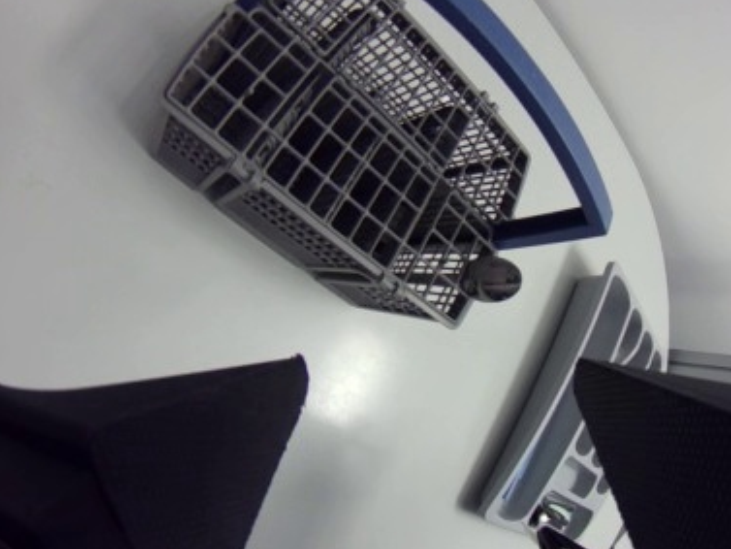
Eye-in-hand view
Does point (x=130, y=66) appear deeper in the image than point (x=543, y=478)?
no
dist point (x=130, y=66) to point (x=648, y=26), in centimeters? Just the number.
61.5
Measure how far point (x=101, y=16) and point (x=266, y=336) are from each other. Measure in centimeters. Just the number.
27.9
What's the z-distance of point (x=266, y=336) from the camera, in centimeters? Just the number.
32.8
Depth of point (x=313, y=321) from the viewer, in centimeters? Just the number.
34.9
How far into the scene is point (x=216, y=354), counting from the camera, in centimeters? Just the number.
30.8
What distance separates point (x=313, y=321) from point (x=216, y=354), in centimeters? Just the number.
8.3
Depth estimate for point (x=101, y=16), please. Measure in centimeters. Just the number.
24.3
